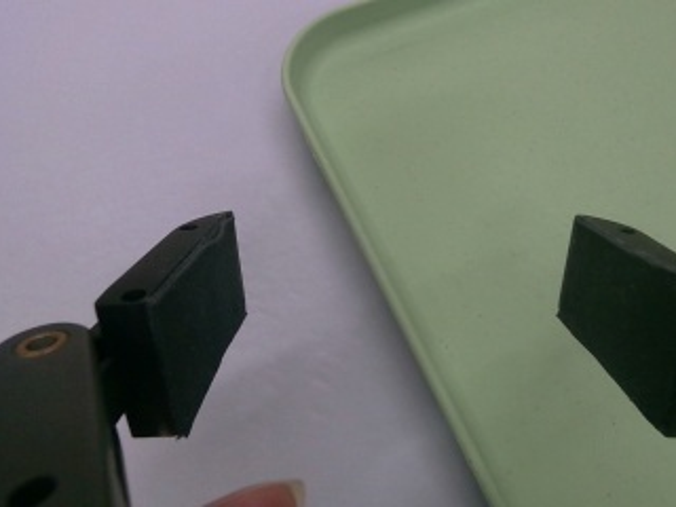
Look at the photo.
**Report the depth value at the point at <273, 282>.
1) 8.8 cm
2) 26.1 cm
3) 5.1 cm
4) 15.2 cm**
4

**Where along the depth axis is the point at <636, 263>, counting from the camera?
1) 7.8 cm
2) 1.8 cm
3) 3.7 cm
4) 0.9 cm**
1

**Between the point at <273, 282> and the point at <138, 201>, how far is it?
1) 22.4 cm
2) 5.9 cm
3) 11.5 cm**
2

**Depth estimate for the point at <64, 360>, please.
1) 10.6 cm
2) 7.0 cm**
2

**I want to know how far the point at <28, 197> is from the camera.
1) 38.7 cm
2) 17.3 cm
3) 11.5 cm
4) 25.9 cm**
2

